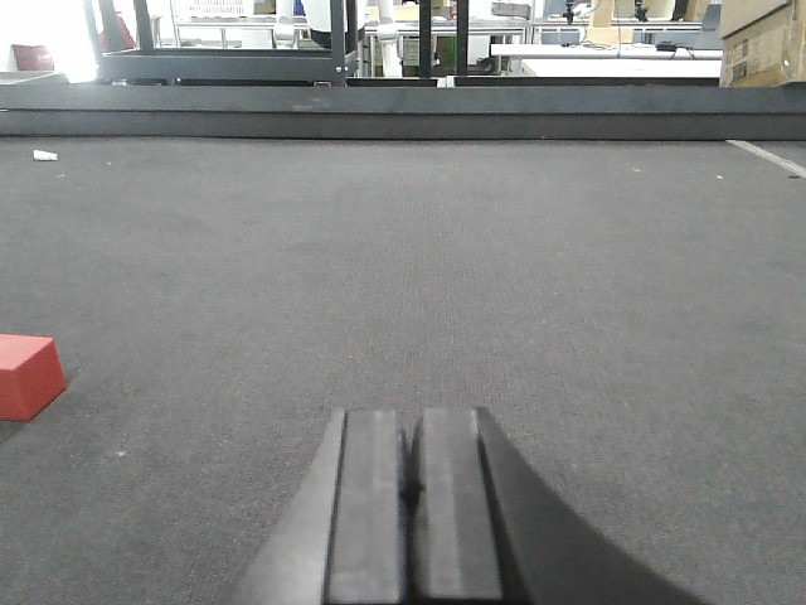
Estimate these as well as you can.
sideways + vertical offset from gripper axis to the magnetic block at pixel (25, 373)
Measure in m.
The in-plane displacement from the gripper axis to the magnetic block at pixel (25, 373) amounts to 0.205 m left and 0.100 m down.
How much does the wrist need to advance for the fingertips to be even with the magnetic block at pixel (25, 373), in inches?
For the fingertips to be even with the magnetic block at pixel (25, 373), the arm must advance 8.0 in.
